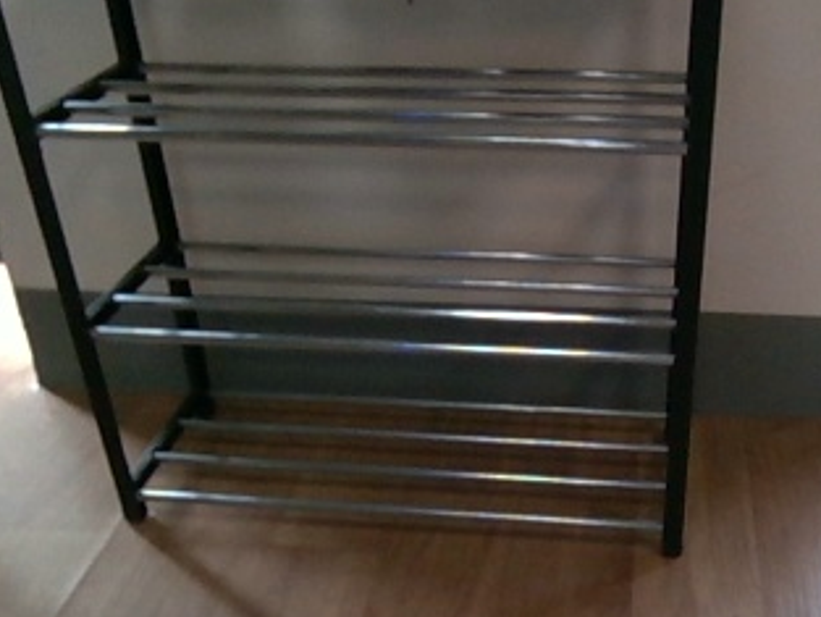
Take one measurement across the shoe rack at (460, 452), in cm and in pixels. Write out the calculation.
Real size ≈ 52.9 cm
Edge pixels: (27, 182), (709, 182)
Apparent size = 709 - 27 = 682 px
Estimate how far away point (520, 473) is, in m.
1.02
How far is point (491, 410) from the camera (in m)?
1.12
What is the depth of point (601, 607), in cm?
86.0
